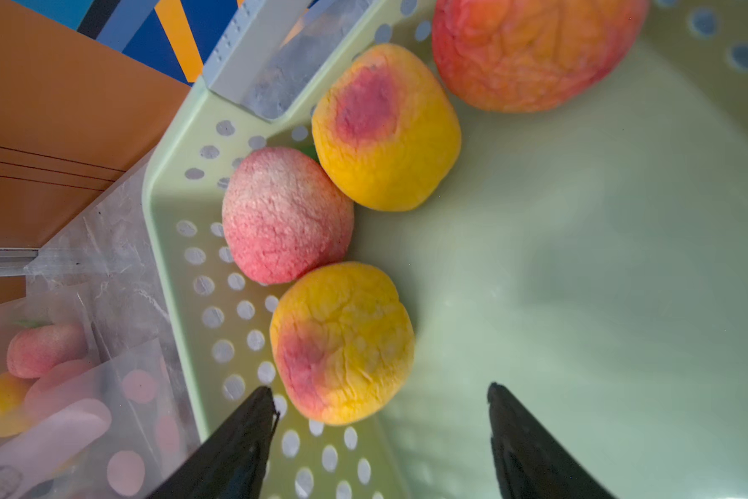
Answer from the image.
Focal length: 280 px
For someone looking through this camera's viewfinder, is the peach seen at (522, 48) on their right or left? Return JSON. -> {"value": "right"}
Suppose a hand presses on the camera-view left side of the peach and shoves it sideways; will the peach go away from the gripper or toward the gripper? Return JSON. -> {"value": "away from the gripper"}
